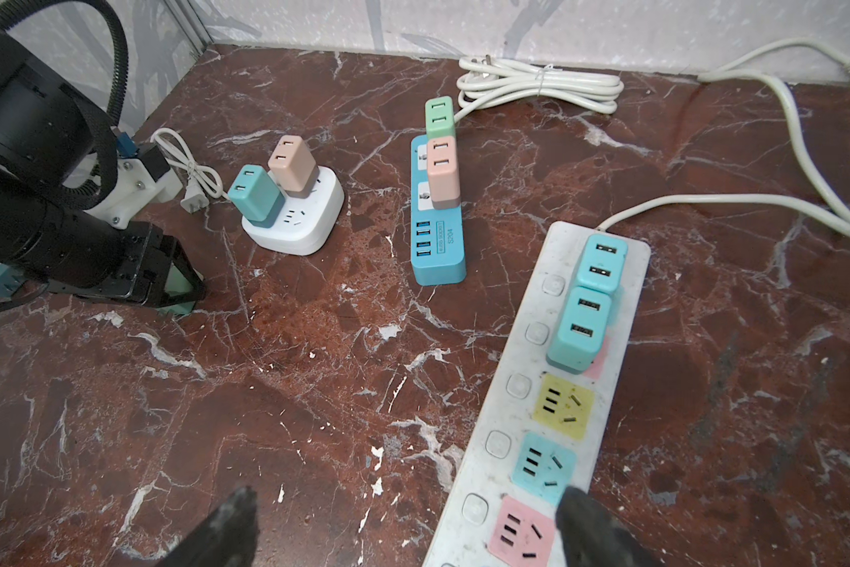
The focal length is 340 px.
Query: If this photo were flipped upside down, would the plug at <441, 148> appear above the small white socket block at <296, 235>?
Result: no
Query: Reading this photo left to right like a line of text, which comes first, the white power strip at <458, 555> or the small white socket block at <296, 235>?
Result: the small white socket block
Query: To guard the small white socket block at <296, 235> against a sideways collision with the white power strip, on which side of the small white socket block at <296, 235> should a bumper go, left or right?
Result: right
